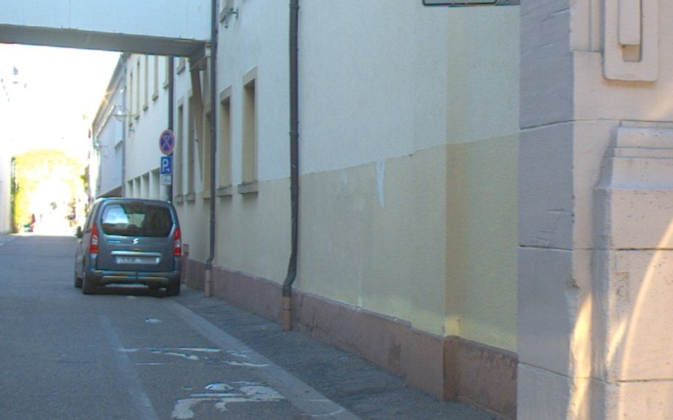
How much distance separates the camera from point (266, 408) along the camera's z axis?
312 inches

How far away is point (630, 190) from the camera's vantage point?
10.3 ft

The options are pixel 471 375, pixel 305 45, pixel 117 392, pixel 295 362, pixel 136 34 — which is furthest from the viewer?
pixel 136 34

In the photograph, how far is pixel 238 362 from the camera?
1072 cm

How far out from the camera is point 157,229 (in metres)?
22.5

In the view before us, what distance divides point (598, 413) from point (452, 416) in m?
4.15

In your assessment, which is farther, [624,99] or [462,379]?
[462,379]

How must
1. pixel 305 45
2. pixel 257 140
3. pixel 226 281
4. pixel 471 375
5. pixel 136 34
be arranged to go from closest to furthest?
pixel 471 375, pixel 305 45, pixel 257 140, pixel 226 281, pixel 136 34

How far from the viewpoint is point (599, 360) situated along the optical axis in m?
3.20

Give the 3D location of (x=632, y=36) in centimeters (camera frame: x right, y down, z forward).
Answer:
(84, -47, 324)

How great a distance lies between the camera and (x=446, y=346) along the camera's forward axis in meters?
8.13

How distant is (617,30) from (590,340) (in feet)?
2.75

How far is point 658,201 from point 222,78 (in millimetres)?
18487

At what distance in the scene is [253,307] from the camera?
678 inches

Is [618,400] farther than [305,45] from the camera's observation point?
No

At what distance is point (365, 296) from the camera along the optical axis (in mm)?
11021

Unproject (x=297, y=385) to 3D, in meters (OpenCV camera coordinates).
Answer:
(-0.30, 1.30, 9.20)

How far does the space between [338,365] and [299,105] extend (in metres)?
4.61

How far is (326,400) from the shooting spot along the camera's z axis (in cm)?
845

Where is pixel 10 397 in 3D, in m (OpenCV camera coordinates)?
(-2.22, 1.24, 8.36)

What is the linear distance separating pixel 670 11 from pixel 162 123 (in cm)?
3096

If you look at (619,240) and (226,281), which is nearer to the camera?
(619,240)

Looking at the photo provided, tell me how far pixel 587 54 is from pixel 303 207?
10797mm
